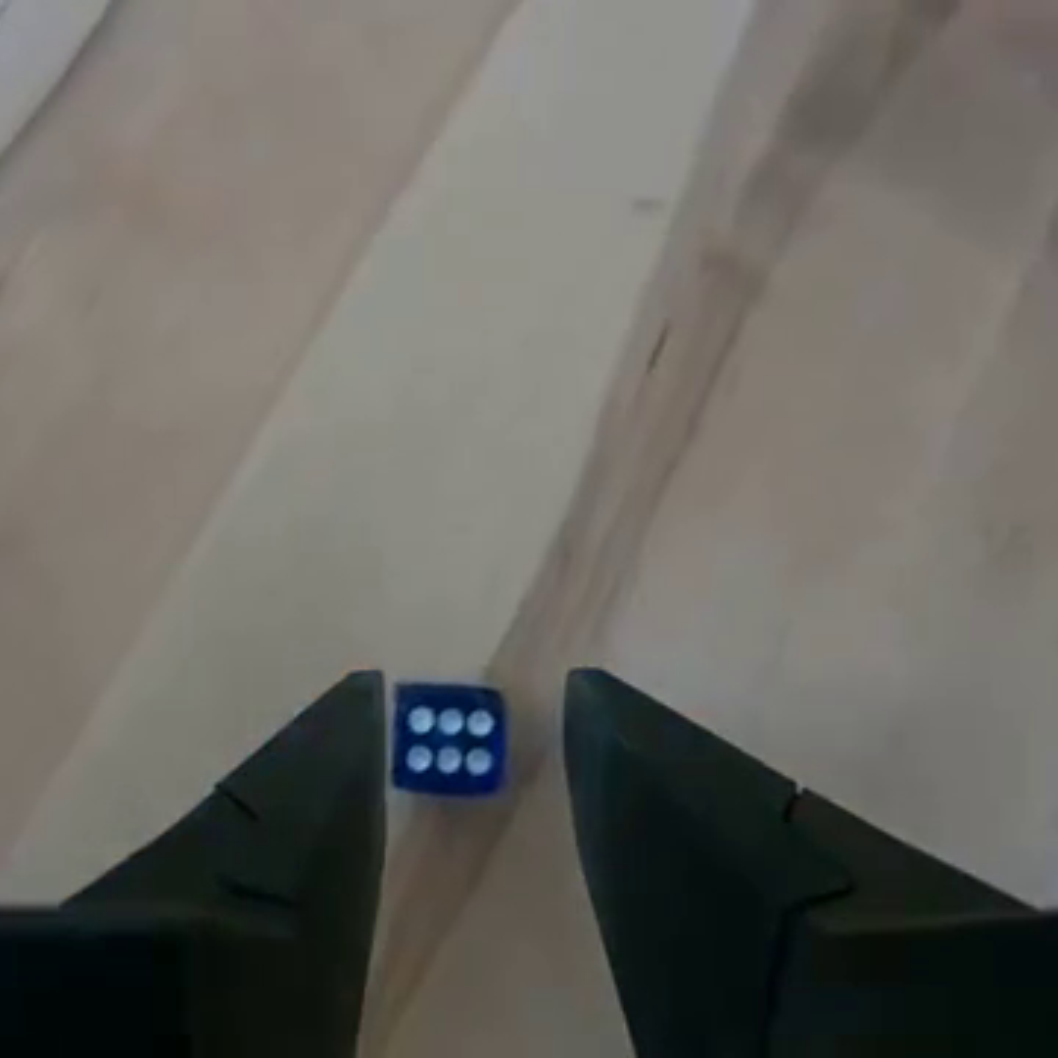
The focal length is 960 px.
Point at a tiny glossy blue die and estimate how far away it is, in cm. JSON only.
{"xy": [451, 715], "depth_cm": 11.6}
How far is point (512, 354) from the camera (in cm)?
13.8
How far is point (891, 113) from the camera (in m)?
0.146
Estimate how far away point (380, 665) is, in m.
0.130
